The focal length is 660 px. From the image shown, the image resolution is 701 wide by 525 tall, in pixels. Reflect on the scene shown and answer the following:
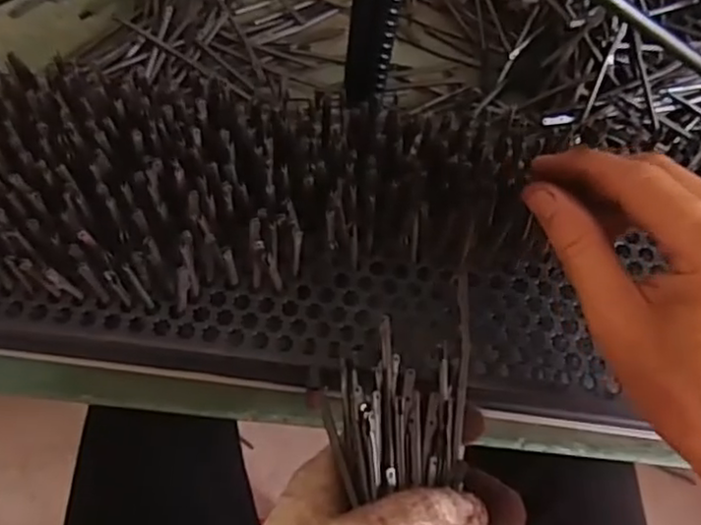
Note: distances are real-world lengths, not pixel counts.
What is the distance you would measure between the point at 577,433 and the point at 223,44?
338mm

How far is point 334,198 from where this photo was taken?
0.30 m

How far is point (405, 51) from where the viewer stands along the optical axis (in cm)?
46.6

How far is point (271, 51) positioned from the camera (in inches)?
17.79

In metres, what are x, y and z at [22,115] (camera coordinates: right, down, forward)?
(-0.158, -0.071, 0.305)

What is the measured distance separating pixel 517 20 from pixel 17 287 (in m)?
0.37

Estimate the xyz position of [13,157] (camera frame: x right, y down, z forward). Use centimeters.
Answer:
(-15.7, -4.9, 29.8)

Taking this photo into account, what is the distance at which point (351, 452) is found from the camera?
284 millimetres

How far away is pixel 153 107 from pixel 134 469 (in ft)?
0.91

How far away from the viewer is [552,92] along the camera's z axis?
43.6 cm

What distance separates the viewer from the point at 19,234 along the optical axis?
290mm

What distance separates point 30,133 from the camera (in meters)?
0.30

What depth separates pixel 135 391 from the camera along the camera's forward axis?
380 mm

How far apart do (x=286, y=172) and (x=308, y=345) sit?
0.08 meters

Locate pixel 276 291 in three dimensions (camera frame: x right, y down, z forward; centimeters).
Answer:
(-3.7, 1.3, 32.0)

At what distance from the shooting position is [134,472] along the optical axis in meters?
0.47

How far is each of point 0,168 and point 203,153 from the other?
9.3 cm
